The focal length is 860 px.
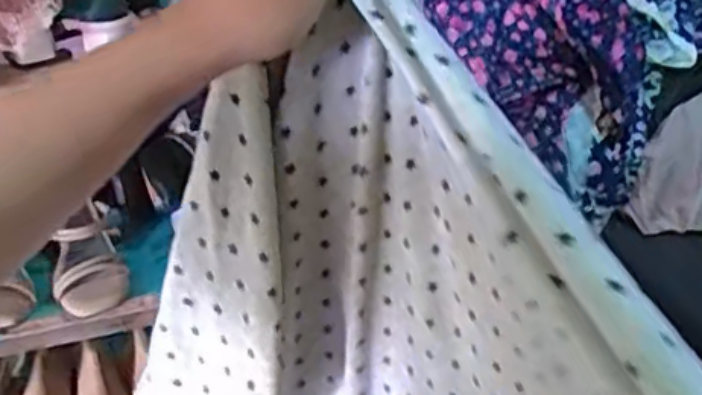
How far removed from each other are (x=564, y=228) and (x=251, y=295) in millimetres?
249

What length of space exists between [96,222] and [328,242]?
608 millimetres

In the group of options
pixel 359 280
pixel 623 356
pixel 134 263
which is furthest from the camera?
pixel 134 263

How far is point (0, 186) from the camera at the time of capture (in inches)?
13.54

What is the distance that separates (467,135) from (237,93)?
0.503 ft

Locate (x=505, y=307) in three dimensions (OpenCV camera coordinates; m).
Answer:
(0.077, 0.055, 0.425)

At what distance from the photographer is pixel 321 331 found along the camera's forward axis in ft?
1.91

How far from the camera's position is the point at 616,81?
0.80m

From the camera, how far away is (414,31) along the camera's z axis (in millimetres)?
394

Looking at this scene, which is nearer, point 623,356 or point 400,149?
point 623,356

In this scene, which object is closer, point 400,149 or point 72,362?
point 400,149

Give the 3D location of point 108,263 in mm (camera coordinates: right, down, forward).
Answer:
(-297, 81, 1072)

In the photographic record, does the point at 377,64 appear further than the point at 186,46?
Yes

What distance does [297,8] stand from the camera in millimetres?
391

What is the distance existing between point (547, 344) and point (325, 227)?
18.4 cm

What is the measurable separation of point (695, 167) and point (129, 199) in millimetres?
689

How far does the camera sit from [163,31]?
37.6 cm

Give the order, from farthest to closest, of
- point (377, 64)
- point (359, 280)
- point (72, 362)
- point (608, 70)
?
point (72, 362) > point (608, 70) > point (359, 280) > point (377, 64)

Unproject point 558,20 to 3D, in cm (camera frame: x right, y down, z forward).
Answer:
(20.1, -17.2, 82.9)

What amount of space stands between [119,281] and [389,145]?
0.67 m

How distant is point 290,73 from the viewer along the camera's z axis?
46.5 centimetres

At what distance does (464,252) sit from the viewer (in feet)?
1.50

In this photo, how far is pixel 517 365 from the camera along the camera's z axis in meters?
0.44
